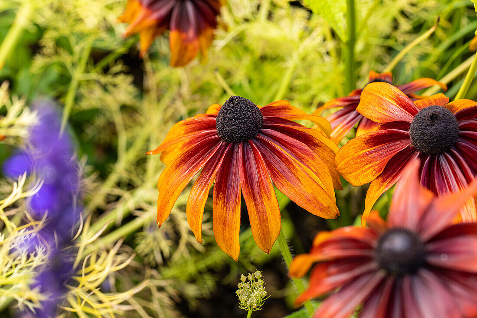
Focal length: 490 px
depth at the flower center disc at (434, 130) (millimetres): 186
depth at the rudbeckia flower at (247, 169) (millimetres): 209
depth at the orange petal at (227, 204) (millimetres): 203
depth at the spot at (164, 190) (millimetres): 212
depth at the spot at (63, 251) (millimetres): 304
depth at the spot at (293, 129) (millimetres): 221
